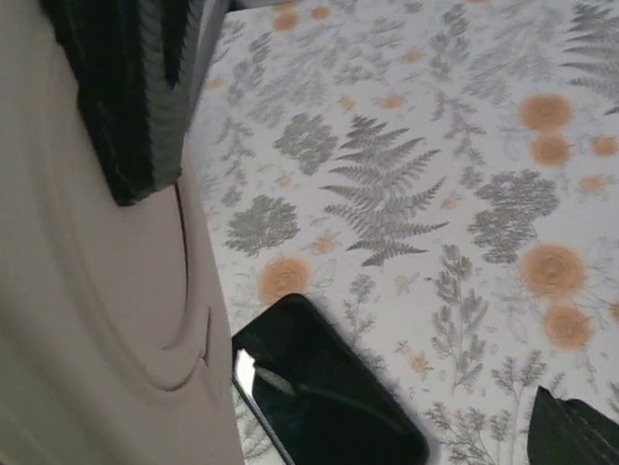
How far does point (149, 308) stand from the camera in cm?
8.7

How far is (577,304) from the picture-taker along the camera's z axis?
331 millimetres

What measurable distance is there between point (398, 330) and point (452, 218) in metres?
0.10

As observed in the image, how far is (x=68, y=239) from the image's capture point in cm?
6.3

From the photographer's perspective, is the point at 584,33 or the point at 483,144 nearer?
the point at 483,144

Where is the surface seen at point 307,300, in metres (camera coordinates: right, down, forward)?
(0.000, 0.049, 0.386)

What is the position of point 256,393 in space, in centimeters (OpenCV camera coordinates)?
(-3.5, 10.8, 36.2)

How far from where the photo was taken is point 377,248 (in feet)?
1.32

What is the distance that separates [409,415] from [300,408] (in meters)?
0.07

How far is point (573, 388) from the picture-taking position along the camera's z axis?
30.6cm

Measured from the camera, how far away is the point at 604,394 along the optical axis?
29.8 cm

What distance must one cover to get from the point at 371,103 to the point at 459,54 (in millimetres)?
94

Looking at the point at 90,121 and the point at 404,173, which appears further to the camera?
the point at 404,173

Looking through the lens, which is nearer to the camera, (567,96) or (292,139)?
(567,96)

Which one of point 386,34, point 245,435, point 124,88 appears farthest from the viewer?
point 386,34

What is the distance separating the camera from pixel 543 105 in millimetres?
423

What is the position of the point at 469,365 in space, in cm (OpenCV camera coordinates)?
(10.4, 8.6, 33.4)

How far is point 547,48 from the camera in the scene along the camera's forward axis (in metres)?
0.46

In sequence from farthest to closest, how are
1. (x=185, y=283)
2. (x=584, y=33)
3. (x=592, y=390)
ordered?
1. (x=584, y=33)
2. (x=592, y=390)
3. (x=185, y=283)

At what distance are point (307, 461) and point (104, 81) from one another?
30.4cm

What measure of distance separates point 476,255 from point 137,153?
330 millimetres

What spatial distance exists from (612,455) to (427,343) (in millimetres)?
285

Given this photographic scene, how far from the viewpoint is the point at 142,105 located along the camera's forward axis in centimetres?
7.4
